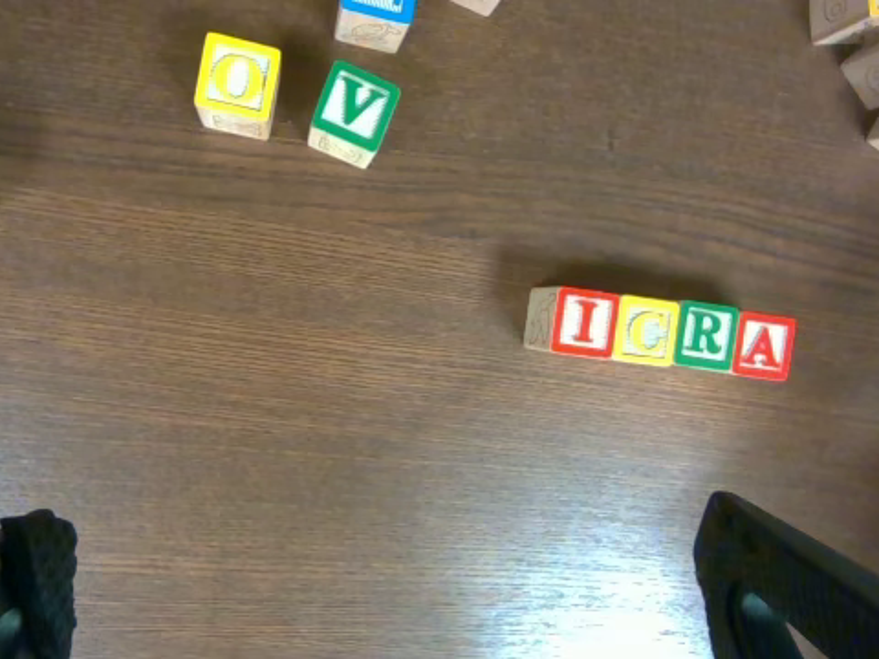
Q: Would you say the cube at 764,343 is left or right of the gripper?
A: Right.
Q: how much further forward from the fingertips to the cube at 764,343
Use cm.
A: 17.7 centimeters.
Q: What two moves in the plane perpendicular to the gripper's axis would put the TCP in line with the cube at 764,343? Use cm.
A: Right 18.8 centimeters, down 5.6 centimeters.
